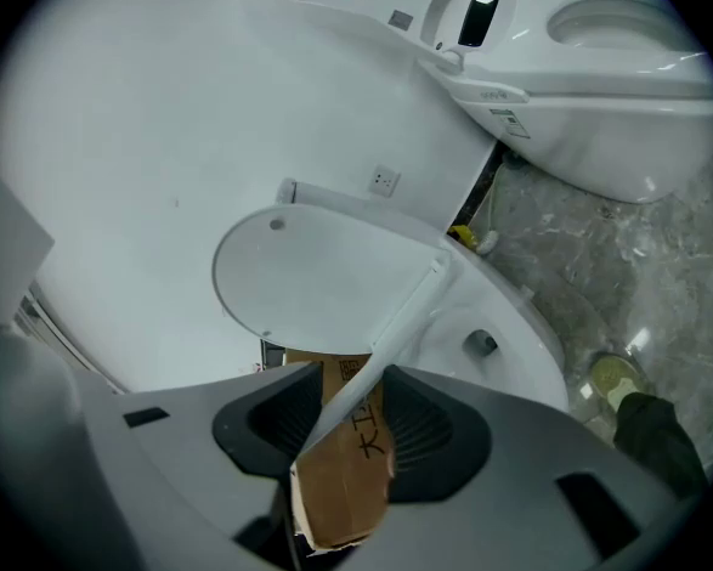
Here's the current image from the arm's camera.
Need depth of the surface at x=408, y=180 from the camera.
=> 21.6in or so.
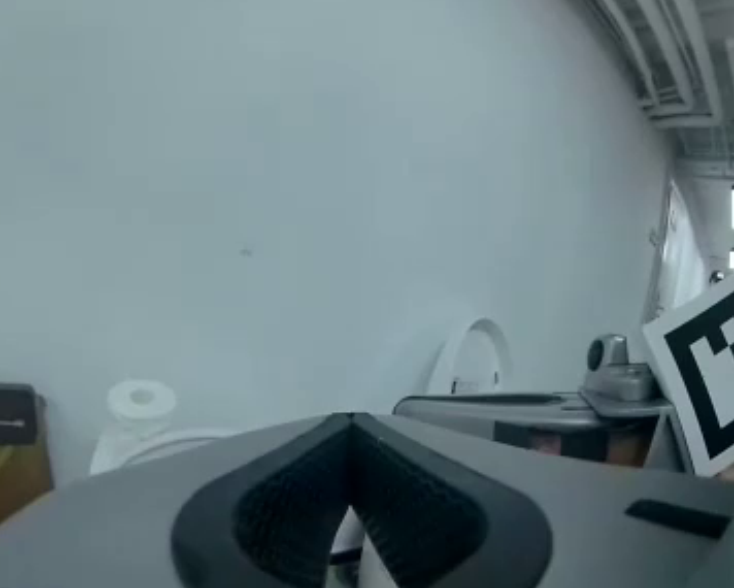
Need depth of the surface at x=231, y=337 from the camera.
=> 25.6in or so.
